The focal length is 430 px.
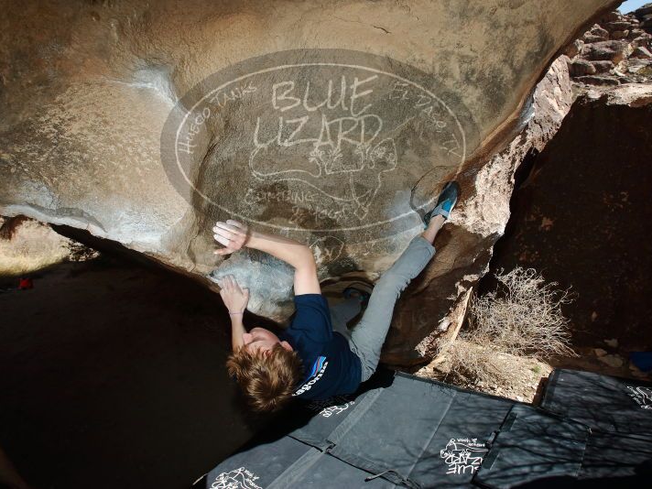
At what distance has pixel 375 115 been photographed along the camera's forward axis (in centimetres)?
191

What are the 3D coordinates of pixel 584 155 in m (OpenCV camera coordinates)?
(1.96, -0.68, 3.30)

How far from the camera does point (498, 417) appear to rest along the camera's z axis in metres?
2.28

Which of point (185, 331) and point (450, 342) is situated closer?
point (450, 342)

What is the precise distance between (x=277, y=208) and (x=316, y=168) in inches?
11.2

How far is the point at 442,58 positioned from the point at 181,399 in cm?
300

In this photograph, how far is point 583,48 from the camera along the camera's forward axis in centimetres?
611

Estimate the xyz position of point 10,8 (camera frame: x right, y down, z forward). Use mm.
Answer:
(-999, -747, 1363)

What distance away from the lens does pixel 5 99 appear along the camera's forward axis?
1552mm

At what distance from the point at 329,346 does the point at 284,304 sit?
0.52m

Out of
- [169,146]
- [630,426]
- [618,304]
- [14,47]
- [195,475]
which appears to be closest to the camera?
[14,47]

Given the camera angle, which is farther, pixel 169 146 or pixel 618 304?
pixel 618 304

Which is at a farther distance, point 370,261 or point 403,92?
point 370,261

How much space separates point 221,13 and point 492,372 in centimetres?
285

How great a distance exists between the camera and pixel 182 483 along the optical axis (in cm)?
281

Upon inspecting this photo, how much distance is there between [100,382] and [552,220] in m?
3.82

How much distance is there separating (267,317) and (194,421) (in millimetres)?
1441

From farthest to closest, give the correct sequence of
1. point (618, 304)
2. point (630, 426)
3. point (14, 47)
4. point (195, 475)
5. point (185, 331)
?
point (185, 331)
point (618, 304)
point (195, 475)
point (630, 426)
point (14, 47)

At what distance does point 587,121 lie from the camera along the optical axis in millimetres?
3255

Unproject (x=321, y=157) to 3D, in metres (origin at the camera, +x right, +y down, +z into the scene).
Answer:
(-0.02, -0.41, 2.04)

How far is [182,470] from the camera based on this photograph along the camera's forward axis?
287 centimetres

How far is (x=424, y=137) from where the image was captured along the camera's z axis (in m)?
1.99

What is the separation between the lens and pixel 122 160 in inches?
71.6
